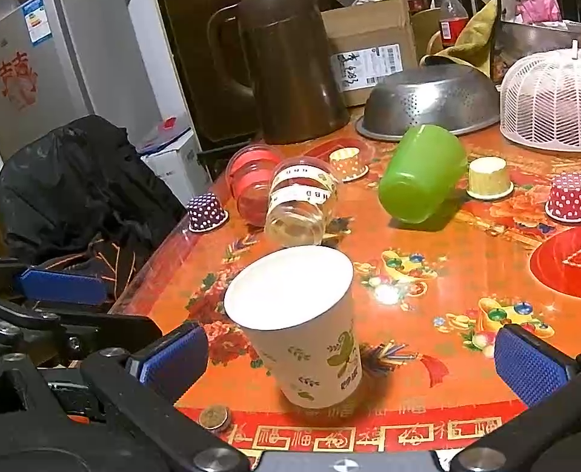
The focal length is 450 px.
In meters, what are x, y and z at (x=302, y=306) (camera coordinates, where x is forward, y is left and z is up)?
(0.222, -0.005, -0.035)

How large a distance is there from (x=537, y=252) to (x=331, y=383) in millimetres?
207

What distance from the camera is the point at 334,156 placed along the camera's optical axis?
544 mm

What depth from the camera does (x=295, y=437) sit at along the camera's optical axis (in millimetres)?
251

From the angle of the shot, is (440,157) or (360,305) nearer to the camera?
(360,305)

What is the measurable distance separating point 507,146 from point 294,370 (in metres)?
0.426

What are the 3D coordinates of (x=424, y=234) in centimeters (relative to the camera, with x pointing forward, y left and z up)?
(39.7, -12.1, 0.1)

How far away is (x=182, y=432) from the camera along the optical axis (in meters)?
0.066

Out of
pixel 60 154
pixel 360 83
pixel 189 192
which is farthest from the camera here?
pixel 189 192

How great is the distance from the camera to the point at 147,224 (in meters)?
1.199

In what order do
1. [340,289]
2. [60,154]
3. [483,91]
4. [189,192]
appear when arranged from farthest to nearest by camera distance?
[189,192]
[60,154]
[483,91]
[340,289]

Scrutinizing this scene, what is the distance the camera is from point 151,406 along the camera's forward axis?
74 millimetres

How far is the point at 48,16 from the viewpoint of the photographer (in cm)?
123.4

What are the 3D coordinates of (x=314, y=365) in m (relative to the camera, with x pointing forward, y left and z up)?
(0.230, -0.011, -0.068)

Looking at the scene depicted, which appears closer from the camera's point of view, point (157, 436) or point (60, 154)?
point (157, 436)

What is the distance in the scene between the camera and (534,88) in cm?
45.3

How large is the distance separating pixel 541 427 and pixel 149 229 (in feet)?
3.979

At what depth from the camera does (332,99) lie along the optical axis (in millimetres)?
736

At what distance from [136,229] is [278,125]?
2.037ft

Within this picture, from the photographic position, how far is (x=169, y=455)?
60 millimetres

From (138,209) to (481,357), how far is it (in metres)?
1.089

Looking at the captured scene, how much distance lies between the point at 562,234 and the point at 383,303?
168 mm
